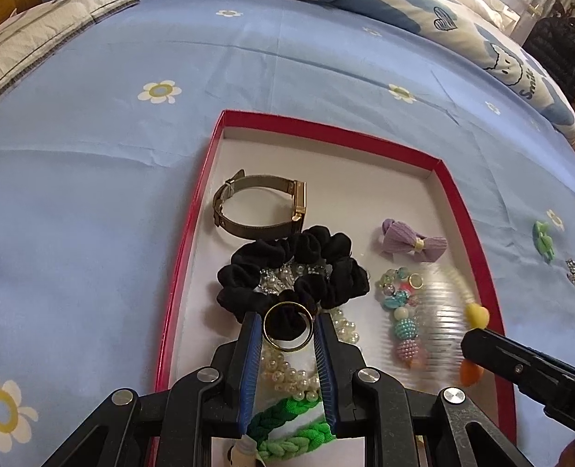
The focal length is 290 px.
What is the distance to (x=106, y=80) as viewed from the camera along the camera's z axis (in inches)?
9.88

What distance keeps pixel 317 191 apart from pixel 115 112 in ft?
0.680

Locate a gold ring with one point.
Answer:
(287, 326)

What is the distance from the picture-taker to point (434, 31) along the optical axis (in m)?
0.562

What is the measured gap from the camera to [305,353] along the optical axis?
136 millimetres

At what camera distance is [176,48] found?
311 millimetres

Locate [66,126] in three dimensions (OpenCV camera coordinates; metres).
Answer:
(-0.215, -0.108, 0.203)

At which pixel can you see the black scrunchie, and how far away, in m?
(296, 271), 0.160 m

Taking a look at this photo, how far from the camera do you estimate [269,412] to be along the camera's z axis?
11.7cm

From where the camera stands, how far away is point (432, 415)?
0.198ft

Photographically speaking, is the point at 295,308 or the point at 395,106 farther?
the point at 395,106

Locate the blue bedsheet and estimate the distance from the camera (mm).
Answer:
(68, 185), 171 mm

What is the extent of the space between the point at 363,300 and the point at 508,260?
0.196 m

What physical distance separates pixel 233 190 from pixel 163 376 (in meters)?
0.129

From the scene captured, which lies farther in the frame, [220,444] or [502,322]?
[502,322]

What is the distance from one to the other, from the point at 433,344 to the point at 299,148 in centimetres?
18.3

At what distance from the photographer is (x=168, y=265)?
160mm

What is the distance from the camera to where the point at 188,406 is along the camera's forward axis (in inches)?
2.49

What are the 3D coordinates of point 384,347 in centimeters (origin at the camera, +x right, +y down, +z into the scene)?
(6.0, 6.9, 15.9)

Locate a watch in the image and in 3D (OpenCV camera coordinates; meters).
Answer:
(261, 208), at (-0.018, -0.017, 0.197)

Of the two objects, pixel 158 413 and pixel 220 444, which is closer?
pixel 158 413
